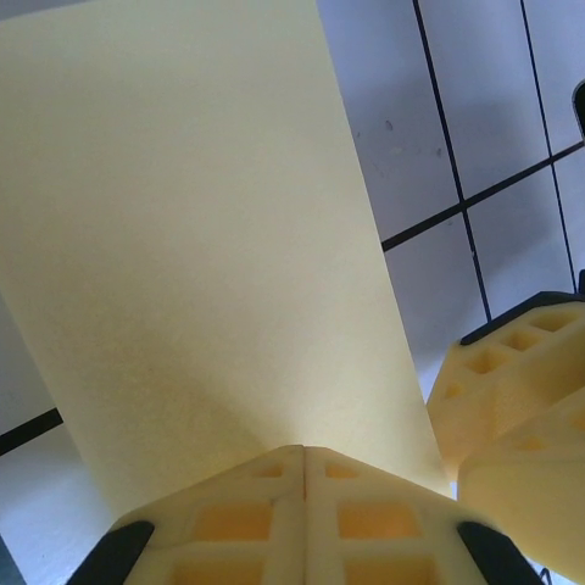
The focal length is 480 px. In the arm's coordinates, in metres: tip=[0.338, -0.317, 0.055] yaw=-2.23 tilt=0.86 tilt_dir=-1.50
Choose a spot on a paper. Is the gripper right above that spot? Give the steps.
Paper: pixel (187, 230)
Spot straight below the gripper: (201, 436)
Gap right in the image: about -0.006 m
Gap up in the image: about 0.052 m
Image right, in the arm's axes = (cos(yaw), sin(yaw)) = (cos(-2.23), sin(-2.23)) = (-0.612, -0.790)
Image up, in the arm's axes = (-sin(yaw), cos(yaw)) = (0.790, -0.612)
Move = gap right * image right + gap up * image up = -0.006 * (-0.612, -0.790) + 0.052 * (0.790, -0.612) = (0.045, -0.027) m
Target = tip + move = (0.338, -0.317) + (0.045, -0.027) = (0.383, -0.344) m
Length of the move = sqrt(0.045^2 + (-0.027)^2) = 0.052 m
Lined up (within 0.02 m)? 0.052 >= 0.02, so no
